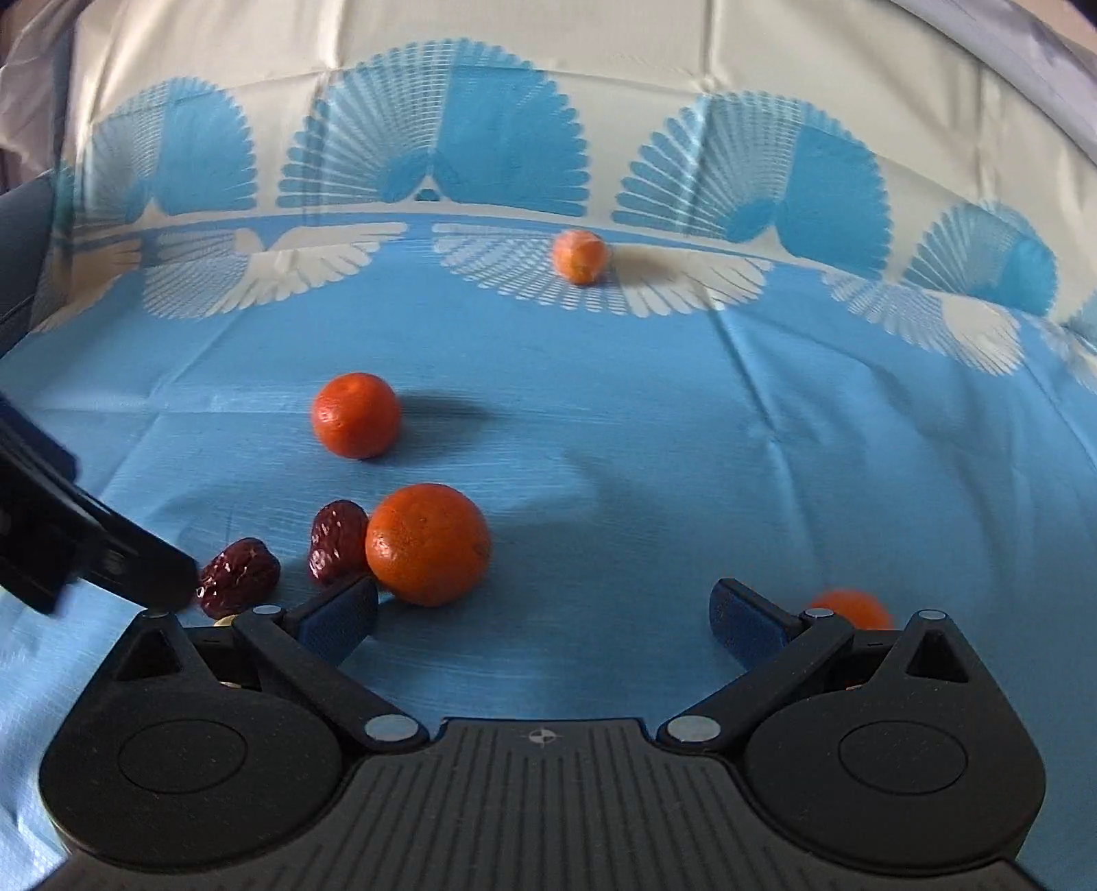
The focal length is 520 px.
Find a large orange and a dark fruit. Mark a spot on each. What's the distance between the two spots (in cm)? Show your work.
Large orange: at (428, 539), depth ~ 13.3 cm
Dark fruit: at (238, 580), depth ~ 13.5 cm
Gap across the image ~ 6.5 cm
Depth gap = 13.5 - 13.3 = 0.2 cm
Total distance = sqrt(gap across the image**2 + depth gap**2) = sqrt(6.5**2 + 0.2**2) = 6.5 cm
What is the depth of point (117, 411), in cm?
21.3
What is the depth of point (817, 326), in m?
0.289
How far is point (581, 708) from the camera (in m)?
0.122
